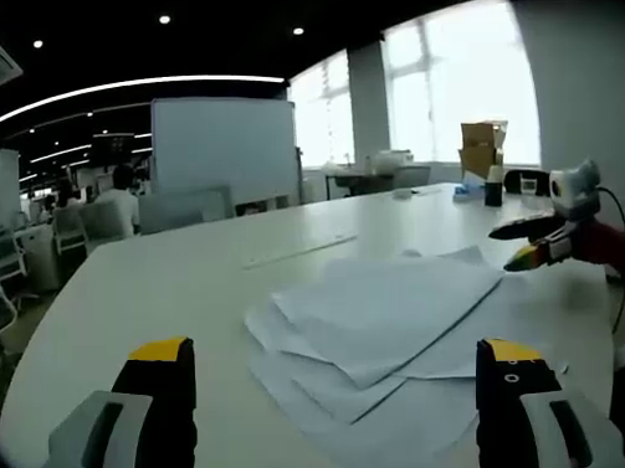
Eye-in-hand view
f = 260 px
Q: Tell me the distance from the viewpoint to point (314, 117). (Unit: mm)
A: Estimated at 3985 millimetres.
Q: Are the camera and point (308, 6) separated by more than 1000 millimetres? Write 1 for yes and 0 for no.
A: 1
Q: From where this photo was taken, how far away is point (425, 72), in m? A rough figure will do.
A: Somewhere near 2.27 metres.
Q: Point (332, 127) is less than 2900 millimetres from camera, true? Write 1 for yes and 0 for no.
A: 0
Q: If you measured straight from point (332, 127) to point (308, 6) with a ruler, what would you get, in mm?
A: 1865 millimetres
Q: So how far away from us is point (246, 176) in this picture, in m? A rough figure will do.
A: That's 1.41 metres.
